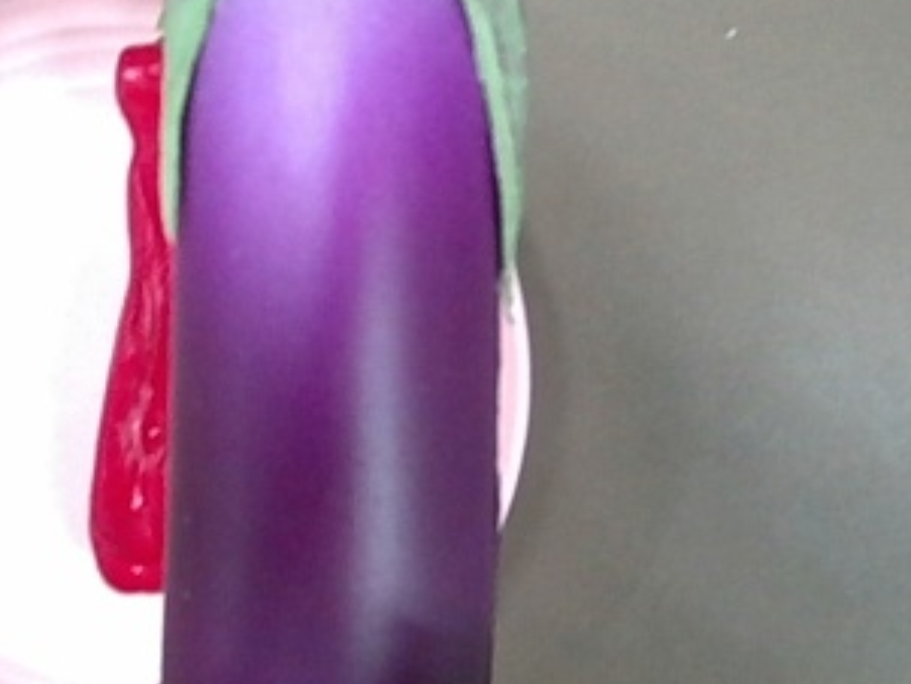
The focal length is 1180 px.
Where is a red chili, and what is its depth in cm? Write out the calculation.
Pixel: (131, 446)
Opposite edges: (126, 591), (143, 44)
Apparent span = √((143 − 126)² + (591 − 44)²) = 547 px
Actual span ≈ 13.3 cm
Distance = focal length × actual span / apparent span = 1180 × 13.3 / 547 = 28.7 cm
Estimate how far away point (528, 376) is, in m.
0.303
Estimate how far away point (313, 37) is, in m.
0.106
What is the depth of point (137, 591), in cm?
29.6
